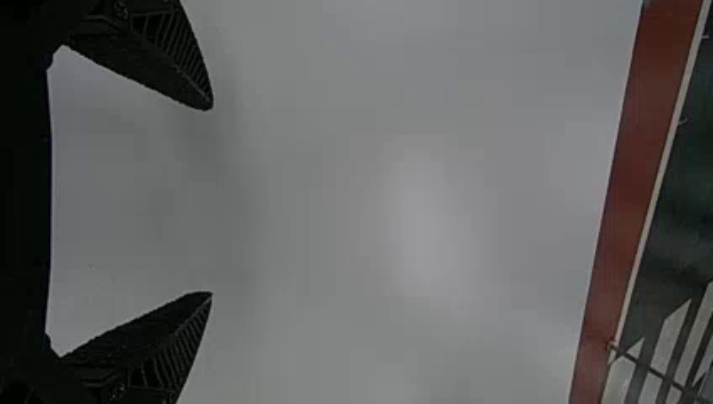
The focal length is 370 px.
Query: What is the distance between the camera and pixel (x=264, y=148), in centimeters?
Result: 23.1 cm
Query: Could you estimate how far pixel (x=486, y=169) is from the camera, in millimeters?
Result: 342 mm
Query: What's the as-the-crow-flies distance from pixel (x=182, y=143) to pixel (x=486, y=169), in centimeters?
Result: 26.0 cm
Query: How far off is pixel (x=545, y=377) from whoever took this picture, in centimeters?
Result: 55.7 cm
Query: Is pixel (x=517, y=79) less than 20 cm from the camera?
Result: no
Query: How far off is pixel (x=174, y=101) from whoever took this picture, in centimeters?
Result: 19.8 cm
